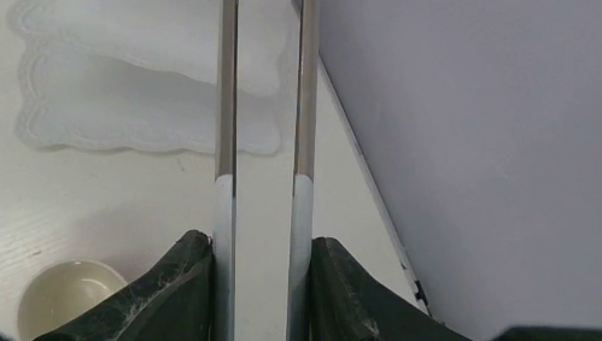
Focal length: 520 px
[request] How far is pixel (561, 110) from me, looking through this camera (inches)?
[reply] 16
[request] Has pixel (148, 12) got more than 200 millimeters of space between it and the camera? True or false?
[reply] True.
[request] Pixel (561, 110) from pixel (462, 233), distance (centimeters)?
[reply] 18
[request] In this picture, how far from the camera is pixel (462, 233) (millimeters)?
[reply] 556
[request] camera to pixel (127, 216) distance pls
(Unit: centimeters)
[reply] 48
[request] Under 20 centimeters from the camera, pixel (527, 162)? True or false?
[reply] False.
